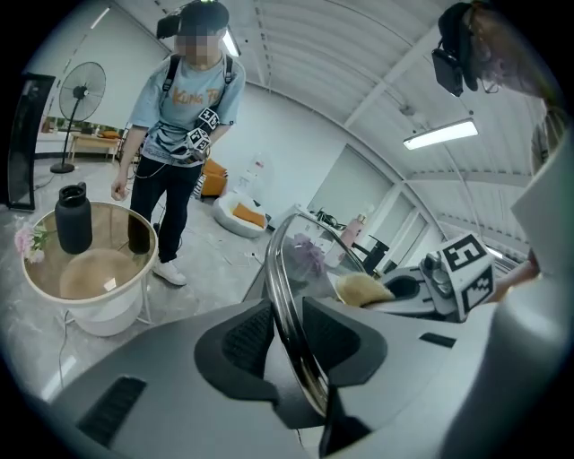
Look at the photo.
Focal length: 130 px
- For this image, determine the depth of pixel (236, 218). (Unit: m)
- 1.917 metres.
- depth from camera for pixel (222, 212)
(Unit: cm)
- 182.8 centimetres.
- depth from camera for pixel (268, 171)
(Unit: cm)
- 261.4 centimetres.
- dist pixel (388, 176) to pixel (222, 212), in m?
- 3.612 metres.
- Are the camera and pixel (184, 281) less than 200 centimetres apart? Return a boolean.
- True
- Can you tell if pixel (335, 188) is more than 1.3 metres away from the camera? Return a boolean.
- True
